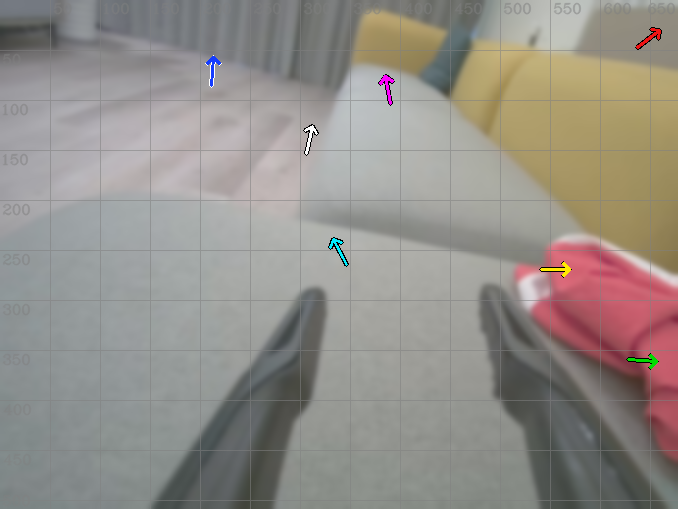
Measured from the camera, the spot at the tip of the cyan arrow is 17.0 inches away.
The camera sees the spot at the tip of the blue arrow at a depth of 137.2 inches.
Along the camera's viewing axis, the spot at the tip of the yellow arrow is 12.2 inches out.
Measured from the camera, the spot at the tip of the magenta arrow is 81.9 inches away.
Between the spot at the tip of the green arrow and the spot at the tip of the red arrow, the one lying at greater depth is the spot at the tip of the red arrow.
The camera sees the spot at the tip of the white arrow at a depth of 89.7 inches.
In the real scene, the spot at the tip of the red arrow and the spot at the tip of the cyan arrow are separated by 55.3 inches, point to point.
